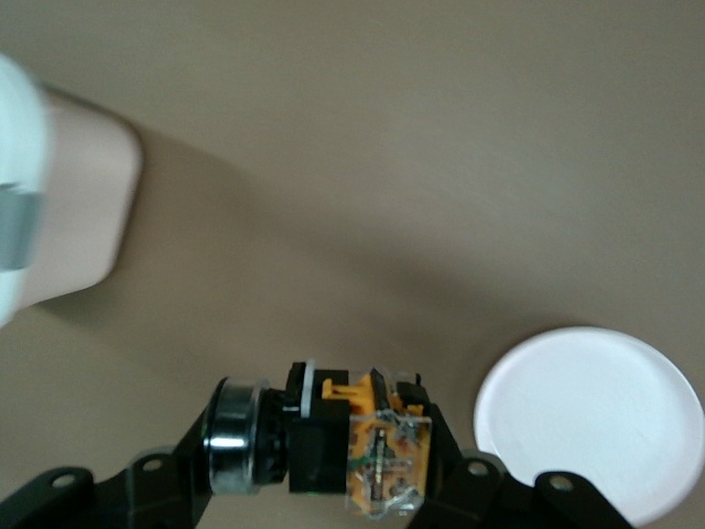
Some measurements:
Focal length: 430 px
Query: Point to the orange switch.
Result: column 369, row 446
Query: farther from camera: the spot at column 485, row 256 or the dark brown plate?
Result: Not visible.
